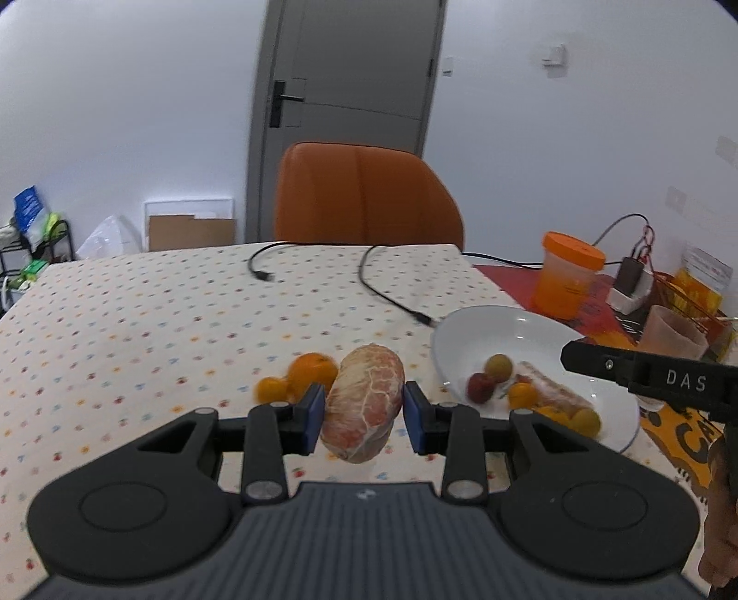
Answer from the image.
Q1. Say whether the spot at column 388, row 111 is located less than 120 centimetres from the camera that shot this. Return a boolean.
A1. False

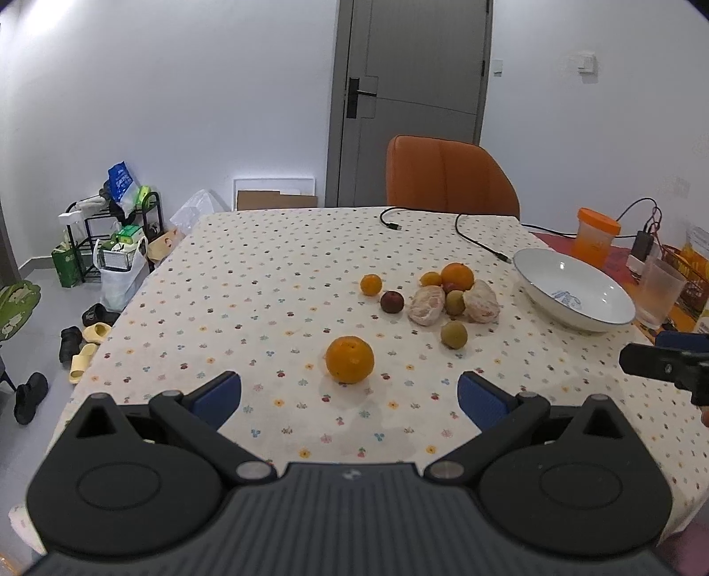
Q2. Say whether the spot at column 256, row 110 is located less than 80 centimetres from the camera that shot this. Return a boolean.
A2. False

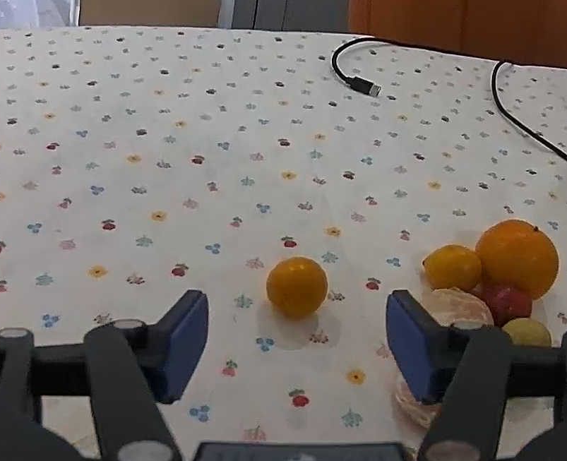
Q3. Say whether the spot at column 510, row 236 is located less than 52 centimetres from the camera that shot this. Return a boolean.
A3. True

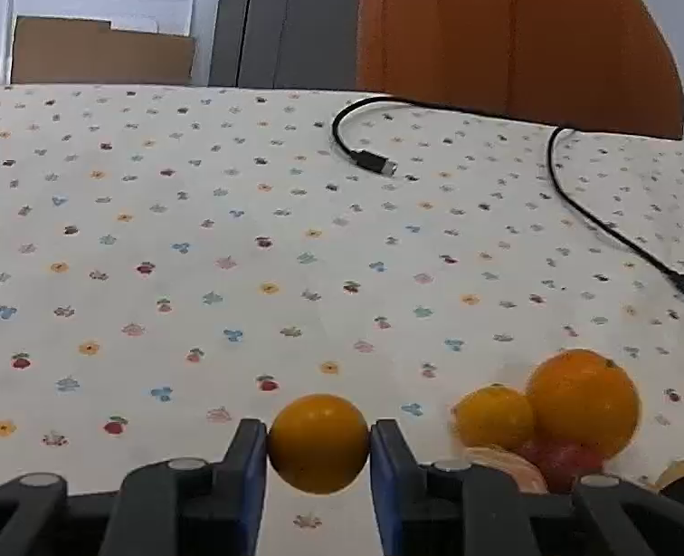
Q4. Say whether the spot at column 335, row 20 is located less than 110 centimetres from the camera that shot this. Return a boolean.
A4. False

